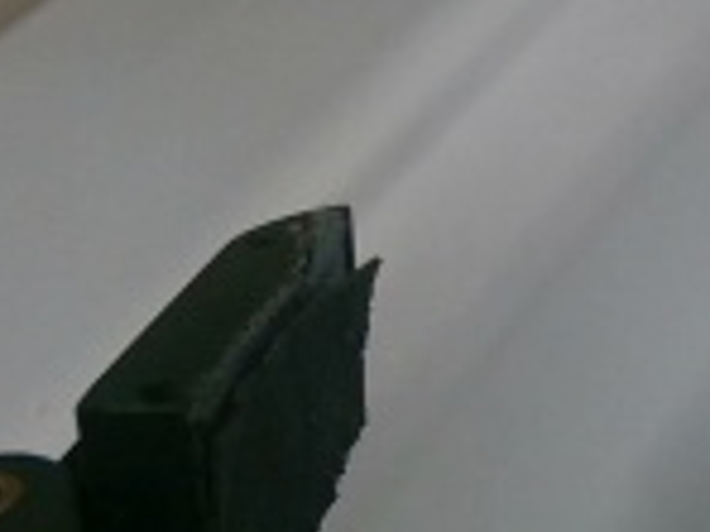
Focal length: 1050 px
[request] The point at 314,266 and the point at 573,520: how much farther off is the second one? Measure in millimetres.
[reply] 91 mm
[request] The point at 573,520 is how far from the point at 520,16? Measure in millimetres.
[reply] 122 mm
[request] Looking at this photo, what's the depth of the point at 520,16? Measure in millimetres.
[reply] 245 mm
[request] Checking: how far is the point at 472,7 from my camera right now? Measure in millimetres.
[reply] 249 mm
